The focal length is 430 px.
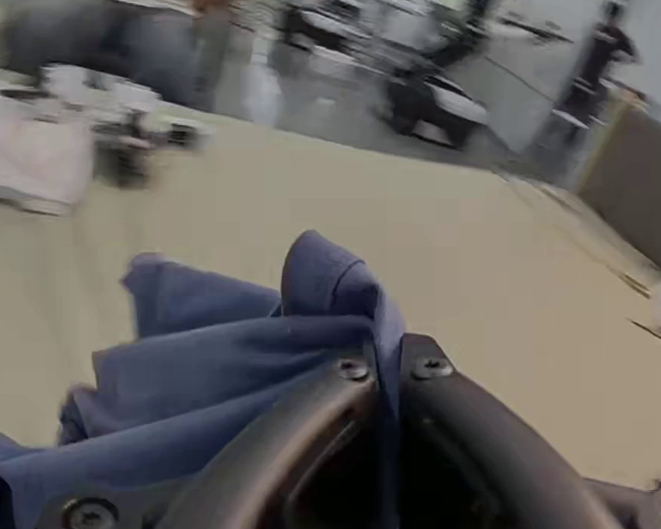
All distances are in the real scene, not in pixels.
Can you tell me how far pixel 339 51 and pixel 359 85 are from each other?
52.6cm

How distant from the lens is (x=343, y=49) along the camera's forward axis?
11.976ft

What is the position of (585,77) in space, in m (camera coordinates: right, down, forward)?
(2.489, -1.719, 3.400)

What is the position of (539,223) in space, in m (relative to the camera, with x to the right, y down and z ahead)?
(0.521, -0.084, 0.998)

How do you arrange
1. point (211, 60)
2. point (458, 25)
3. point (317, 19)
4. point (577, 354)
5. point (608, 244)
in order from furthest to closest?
point (317, 19) > point (458, 25) > point (211, 60) > point (608, 244) > point (577, 354)

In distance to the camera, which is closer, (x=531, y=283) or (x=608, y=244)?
(x=531, y=283)

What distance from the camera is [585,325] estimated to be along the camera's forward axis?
0.700 m

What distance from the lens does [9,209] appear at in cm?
48.9

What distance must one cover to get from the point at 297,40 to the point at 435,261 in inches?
140.94

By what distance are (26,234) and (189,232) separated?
0.754 feet

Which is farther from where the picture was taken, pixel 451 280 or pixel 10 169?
pixel 451 280

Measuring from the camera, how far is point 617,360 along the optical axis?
0.635 m

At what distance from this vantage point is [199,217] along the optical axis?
24.92 inches

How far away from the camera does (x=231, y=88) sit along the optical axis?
8.261 feet

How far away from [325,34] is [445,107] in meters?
1.692

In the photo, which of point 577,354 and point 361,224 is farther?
point 361,224

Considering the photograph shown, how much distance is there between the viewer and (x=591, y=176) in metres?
1.192

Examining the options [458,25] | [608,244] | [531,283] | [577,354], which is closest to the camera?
[577,354]

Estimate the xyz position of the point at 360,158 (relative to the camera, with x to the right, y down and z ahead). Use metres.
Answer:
(0.070, -0.249, 0.994)

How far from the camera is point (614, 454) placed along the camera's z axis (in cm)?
47.5

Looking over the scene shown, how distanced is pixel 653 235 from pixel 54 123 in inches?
54.87

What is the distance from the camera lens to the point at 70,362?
1.272 feet

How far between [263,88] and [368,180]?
2111mm
